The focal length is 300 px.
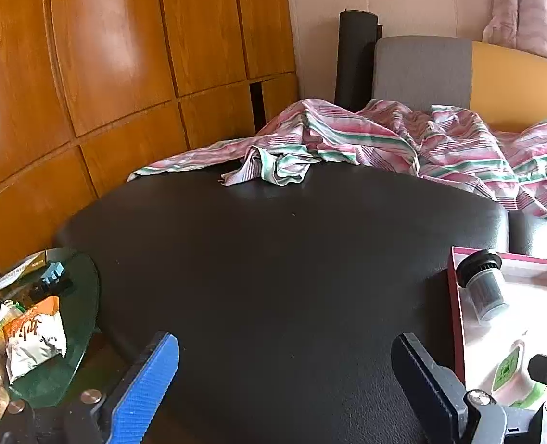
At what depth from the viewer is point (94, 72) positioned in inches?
25.34

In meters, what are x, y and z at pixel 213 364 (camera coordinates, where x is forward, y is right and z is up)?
(0.250, -0.057, -0.132)

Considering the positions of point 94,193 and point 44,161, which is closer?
point 44,161

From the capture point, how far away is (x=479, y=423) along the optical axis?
0.05m

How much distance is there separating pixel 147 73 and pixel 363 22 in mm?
855

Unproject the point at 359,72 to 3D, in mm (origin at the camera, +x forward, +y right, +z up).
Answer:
(1046, 336, 610)

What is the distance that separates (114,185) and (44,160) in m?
0.25

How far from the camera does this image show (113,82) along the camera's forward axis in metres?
0.70

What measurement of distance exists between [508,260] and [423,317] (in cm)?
14.0

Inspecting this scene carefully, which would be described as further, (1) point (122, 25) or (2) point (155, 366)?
(1) point (122, 25)

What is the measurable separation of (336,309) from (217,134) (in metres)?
0.95

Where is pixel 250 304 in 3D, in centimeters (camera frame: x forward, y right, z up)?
(31.3, -2.6, -8.9)

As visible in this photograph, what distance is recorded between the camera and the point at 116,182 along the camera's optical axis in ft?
2.63

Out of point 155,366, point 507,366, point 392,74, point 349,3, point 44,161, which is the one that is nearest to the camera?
point 155,366

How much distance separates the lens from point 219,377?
0.24m

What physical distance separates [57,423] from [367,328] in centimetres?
26.6

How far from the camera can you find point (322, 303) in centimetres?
30.1

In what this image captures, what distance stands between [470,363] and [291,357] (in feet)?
0.55

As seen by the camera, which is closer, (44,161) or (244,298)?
(244,298)

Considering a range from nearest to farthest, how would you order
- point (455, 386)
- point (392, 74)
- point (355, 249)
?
point (455, 386), point (355, 249), point (392, 74)

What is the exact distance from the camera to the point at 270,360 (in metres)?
0.25

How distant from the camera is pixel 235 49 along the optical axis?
1047 mm

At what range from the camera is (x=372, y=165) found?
0.65 m
